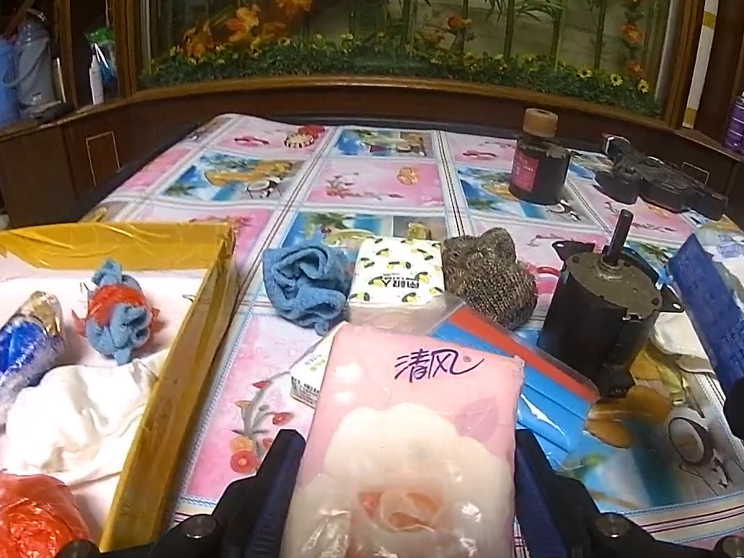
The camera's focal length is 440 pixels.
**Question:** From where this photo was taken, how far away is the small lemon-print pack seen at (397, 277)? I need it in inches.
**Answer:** 10.0 inches.

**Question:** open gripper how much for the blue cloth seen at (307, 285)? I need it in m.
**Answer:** 0.047 meters.

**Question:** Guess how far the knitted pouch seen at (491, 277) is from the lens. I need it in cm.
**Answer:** 23.8 centimeters.

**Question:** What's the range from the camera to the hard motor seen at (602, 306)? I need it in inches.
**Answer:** 7.7 inches.

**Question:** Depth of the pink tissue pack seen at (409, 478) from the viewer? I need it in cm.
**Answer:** 10.0 centimeters.

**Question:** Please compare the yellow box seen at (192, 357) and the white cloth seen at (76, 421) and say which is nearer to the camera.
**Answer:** The white cloth.

